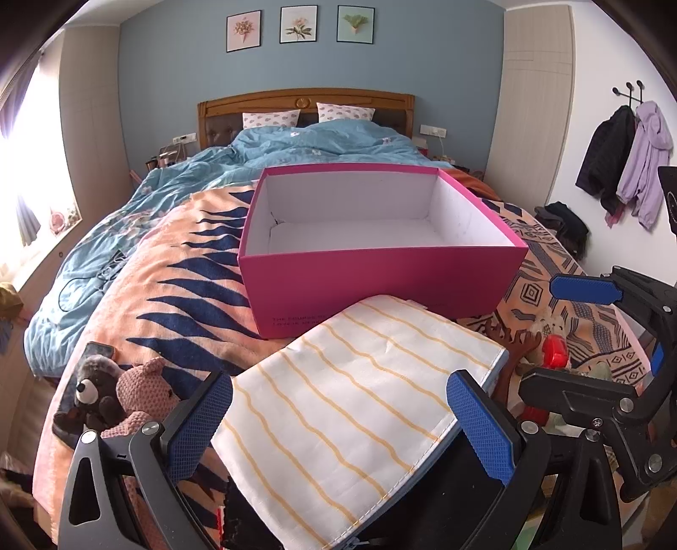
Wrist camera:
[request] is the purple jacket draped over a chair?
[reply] no, it's hanging on wall hooks
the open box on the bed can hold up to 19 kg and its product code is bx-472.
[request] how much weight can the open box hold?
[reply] the open box can hold up to 19 kg.
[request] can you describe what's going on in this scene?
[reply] it's a bedroom seen from a robot or hand-held gripper, with black jaws that have blue pads reaching in over the bed. an open pink box sits on the bed near a folded striped cloth and some stuffed toys. behind them there's bedding, pillows and a blue-grey wall, with a window on the left and clothes hanging on the right.
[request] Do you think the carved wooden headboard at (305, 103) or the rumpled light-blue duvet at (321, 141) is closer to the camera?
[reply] the rumpled light-blue duvet
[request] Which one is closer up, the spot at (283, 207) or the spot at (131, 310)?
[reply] the spot at (131, 310)
